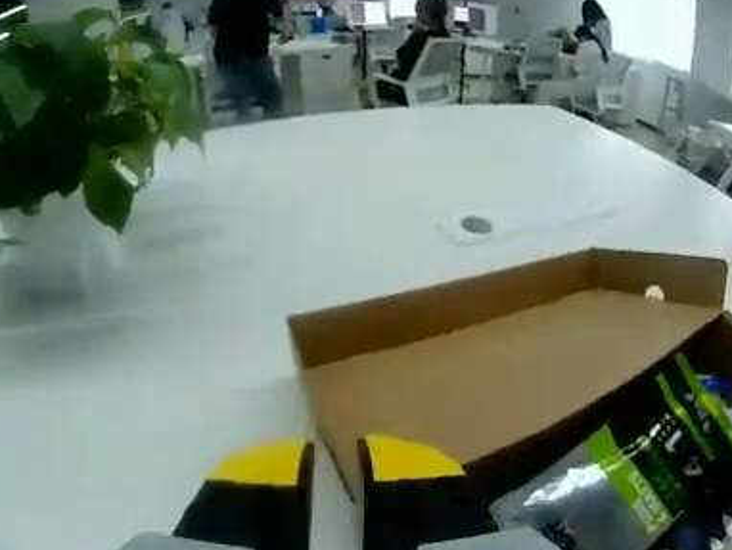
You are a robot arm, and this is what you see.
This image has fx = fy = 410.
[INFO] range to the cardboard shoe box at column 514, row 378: 21.9 cm
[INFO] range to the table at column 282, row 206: 52.7 cm
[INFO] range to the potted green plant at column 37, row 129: 23.6 cm
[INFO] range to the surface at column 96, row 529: 17.8 cm
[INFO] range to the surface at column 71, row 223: 32.0 cm
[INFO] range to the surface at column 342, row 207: 51.8 cm
